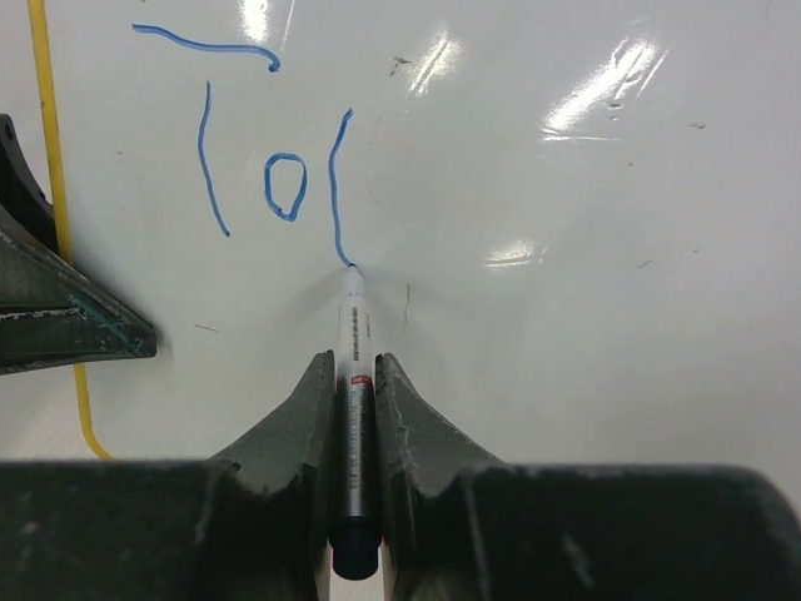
Q: How far ahead of the fingertips, in the direction they point, is the whiteboard at (x=613, y=172)?
A: approx. 0.082 metres
Q: How far is the fingertip position from the marker at (x=356, y=503)?
A: approx. 0.058 metres
Q: Is the whiteboard at (x=613, y=172) right of the gripper or left of it?
A: right
